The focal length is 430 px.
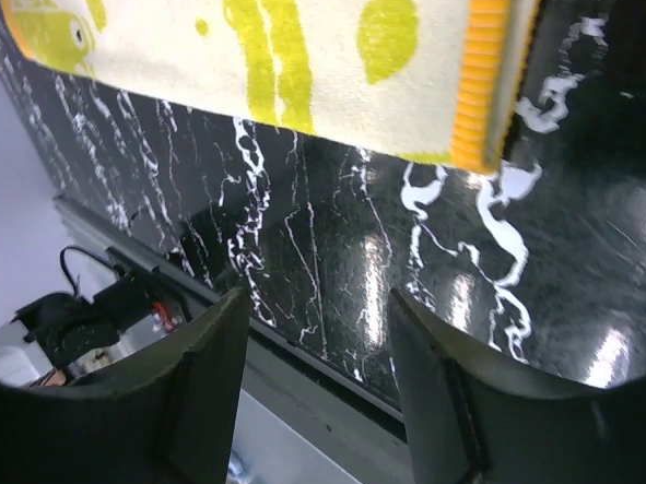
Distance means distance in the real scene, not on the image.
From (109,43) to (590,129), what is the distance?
33.1 centimetres

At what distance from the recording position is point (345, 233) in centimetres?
26.1

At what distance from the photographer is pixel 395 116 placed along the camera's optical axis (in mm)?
185

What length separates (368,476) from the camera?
41.1cm

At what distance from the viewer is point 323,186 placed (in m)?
0.254

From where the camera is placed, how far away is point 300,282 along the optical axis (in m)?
0.325

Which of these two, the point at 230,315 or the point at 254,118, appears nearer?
the point at 230,315

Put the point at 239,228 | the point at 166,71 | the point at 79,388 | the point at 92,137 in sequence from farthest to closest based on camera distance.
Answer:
the point at 92,137
the point at 239,228
the point at 166,71
the point at 79,388

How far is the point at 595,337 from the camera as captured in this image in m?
0.184

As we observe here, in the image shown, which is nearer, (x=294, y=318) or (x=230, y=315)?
(x=230, y=315)

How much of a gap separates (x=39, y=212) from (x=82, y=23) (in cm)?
51.0

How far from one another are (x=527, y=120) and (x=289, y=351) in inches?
12.01

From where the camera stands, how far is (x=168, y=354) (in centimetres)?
8.9

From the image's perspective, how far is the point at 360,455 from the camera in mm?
399

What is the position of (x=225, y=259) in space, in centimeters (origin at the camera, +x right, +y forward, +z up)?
(-8.9, 39.2, -1.6)

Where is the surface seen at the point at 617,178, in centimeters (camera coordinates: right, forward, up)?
(10.3, 14.9, 2.2)

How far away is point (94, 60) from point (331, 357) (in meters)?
0.314

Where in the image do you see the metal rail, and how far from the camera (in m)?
(296, 412), 0.451 m
